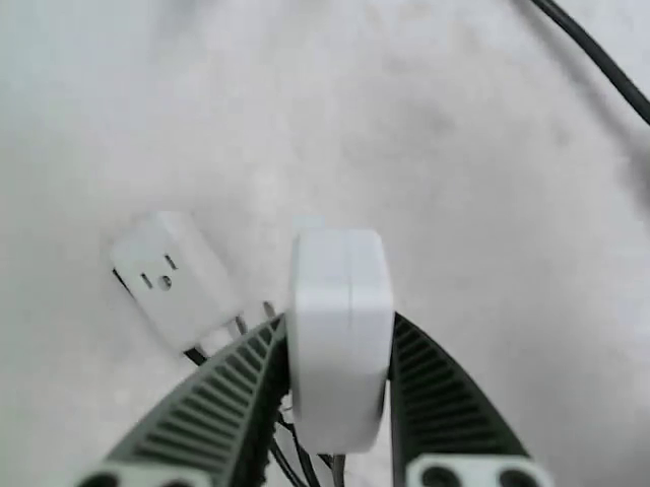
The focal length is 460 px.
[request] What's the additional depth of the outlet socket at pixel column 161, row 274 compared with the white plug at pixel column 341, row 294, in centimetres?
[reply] 6.4
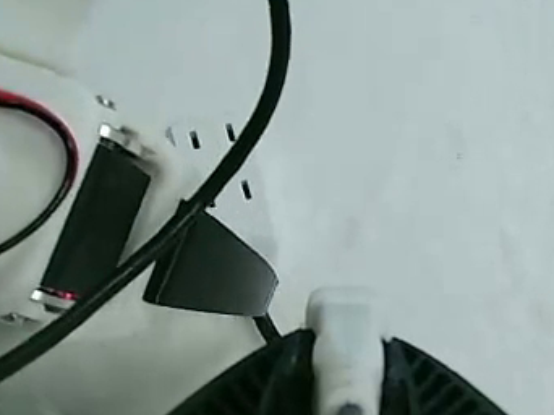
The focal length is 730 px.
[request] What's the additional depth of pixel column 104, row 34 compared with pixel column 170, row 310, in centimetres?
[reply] 5.3
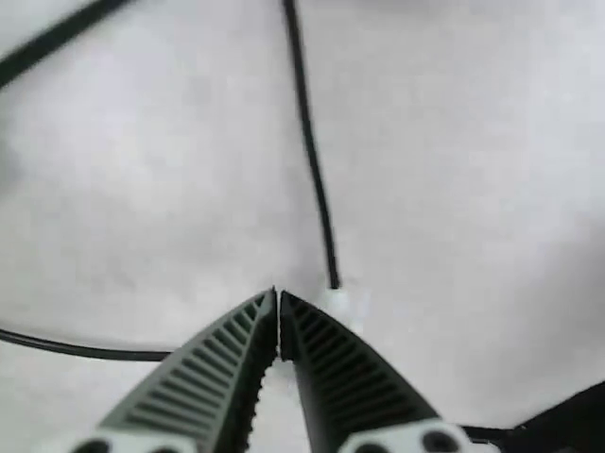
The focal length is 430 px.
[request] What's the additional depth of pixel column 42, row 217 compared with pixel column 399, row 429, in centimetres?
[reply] 5.0
